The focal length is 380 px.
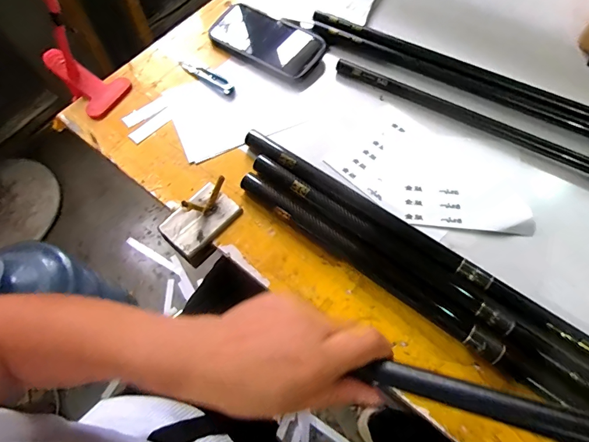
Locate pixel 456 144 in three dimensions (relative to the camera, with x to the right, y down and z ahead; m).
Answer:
(0.201, -0.095, 0.472)

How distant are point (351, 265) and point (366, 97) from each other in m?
0.237

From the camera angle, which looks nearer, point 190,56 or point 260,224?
point 260,224

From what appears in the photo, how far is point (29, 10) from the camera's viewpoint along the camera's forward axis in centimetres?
115.6

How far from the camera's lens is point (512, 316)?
1.159 feet

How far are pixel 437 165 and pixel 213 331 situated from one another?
0.336 m

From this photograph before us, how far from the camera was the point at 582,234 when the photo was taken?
0.417 meters

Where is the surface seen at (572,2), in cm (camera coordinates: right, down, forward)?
(40.4, -31.9, 55.7)

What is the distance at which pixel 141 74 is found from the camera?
526mm

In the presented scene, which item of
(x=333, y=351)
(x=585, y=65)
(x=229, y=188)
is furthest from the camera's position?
(x=585, y=65)

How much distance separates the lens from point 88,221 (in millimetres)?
1199

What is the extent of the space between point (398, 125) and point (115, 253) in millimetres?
996

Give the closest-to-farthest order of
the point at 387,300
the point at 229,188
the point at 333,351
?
the point at 333,351, the point at 387,300, the point at 229,188

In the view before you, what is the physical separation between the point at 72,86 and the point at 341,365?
50.8 centimetres

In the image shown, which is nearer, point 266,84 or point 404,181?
point 404,181

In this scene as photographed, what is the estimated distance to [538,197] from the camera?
1.432 feet

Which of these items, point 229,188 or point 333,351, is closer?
point 333,351

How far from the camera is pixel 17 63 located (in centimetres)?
121.5

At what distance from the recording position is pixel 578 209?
1.402 ft

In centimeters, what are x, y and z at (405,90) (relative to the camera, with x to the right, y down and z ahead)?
(14.7, -17.3, 50.3)

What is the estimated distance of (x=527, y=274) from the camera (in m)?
0.399

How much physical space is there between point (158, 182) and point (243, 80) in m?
0.186

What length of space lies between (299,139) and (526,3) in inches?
16.30
